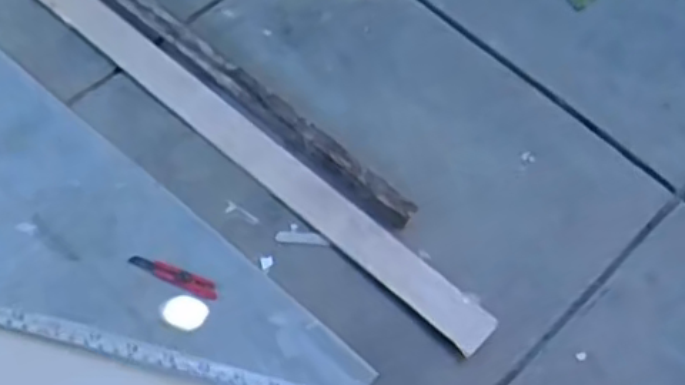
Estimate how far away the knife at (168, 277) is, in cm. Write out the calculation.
Edges: (129, 258), (218, 294)
True size parallel to the image plane ~ 17.4 cm
Size in pixels = sqrt((218 - 129)**2 + (294 - 258)**2) = 96 px
Focal length ~ 810 px
Distance from the camera = focal length * true size / size in pixels = 810 * 17.4 / 96 = 146.8 cm
